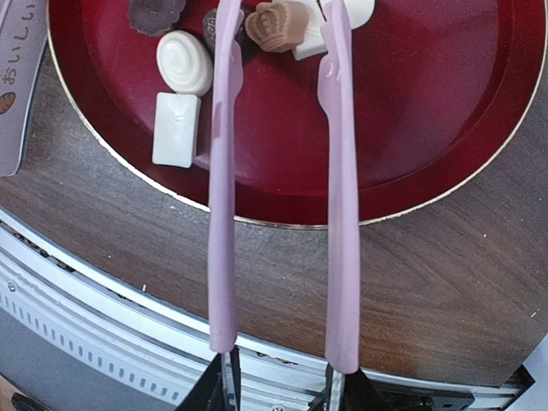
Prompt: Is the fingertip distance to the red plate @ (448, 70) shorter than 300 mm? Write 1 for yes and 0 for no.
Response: 1

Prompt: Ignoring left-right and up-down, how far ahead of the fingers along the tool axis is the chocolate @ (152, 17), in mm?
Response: Approximately 76 mm.

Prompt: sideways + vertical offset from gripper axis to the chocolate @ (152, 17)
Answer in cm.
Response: 6.3 cm left / 12.5 cm up.

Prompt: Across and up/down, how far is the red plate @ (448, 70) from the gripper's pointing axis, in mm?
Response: 98 mm right / 103 mm up.

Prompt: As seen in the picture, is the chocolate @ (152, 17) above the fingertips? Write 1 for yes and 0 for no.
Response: 1.

